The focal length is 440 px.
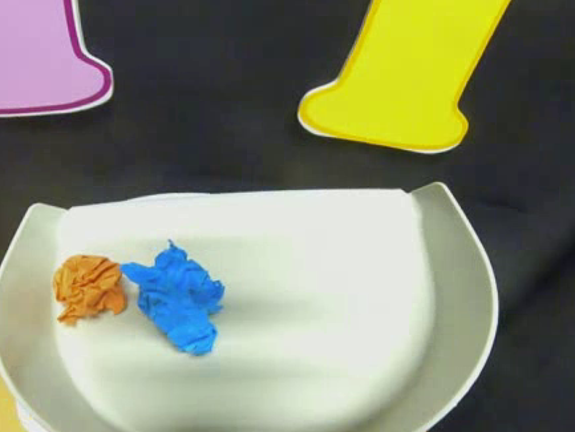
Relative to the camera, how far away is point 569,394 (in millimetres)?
474

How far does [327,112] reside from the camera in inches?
13.46

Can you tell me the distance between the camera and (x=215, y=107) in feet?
1.098

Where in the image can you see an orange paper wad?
(89,287)

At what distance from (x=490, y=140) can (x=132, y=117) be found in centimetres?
32.2

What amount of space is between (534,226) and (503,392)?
321 millimetres

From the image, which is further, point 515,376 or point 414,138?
point 515,376

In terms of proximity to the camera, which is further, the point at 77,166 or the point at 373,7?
the point at 77,166

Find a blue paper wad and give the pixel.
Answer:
(181, 299)

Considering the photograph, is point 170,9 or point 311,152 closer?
point 170,9

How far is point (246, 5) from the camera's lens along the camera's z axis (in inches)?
10.90

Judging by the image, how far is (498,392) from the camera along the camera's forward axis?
565 mm

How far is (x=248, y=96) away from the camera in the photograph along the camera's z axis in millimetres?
330

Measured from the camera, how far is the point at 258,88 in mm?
326

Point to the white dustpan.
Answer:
(322, 335)

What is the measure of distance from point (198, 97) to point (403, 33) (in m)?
0.172

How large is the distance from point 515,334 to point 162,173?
555 millimetres

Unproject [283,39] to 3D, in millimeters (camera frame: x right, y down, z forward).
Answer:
(0, -154, 298)

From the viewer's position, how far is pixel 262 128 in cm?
35.3

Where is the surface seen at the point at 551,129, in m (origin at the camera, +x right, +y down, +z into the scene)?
(0.264, -0.111, 0.360)
